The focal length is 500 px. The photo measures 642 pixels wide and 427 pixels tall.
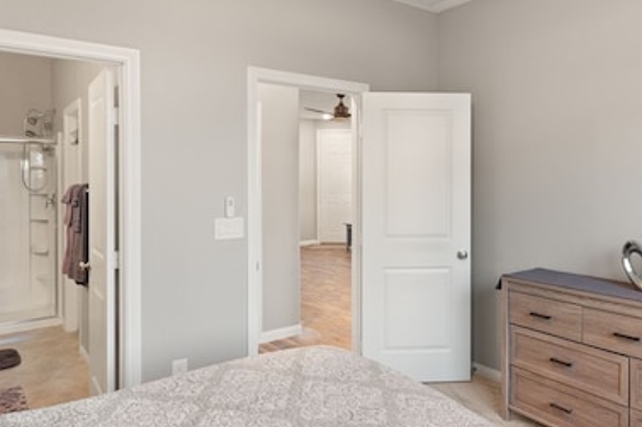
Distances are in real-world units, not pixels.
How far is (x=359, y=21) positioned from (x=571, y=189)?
1847 mm

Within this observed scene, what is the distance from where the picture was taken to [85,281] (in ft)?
11.8

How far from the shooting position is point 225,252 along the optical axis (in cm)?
305

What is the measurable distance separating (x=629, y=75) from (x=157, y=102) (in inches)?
102

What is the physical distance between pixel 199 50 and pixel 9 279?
151 inches

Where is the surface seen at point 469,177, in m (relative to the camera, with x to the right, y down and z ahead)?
(1.07, -0.26, 3.46)

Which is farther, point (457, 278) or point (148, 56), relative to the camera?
point (457, 278)

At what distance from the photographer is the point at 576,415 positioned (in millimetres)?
2518

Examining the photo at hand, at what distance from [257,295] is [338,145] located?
298 inches

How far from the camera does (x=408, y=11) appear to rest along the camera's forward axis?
12.2ft

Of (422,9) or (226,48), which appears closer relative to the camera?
(226,48)

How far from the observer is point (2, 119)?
17.4 ft

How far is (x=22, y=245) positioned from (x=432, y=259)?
430cm

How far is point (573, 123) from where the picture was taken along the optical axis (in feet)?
9.52

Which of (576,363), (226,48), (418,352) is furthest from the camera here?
(418,352)

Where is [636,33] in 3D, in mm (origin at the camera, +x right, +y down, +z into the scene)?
(1760, -1007, 2537)

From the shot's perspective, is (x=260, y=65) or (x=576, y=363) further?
(x=260, y=65)

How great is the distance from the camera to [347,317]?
521 centimetres

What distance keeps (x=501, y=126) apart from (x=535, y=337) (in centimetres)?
147

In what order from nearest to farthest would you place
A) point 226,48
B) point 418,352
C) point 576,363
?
1. point 576,363
2. point 226,48
3. point 418,352

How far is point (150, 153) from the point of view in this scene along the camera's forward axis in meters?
2.80

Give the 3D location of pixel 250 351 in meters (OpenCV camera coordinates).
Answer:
(-0.39, 0.81, 3.14)

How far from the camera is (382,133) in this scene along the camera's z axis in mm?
3479
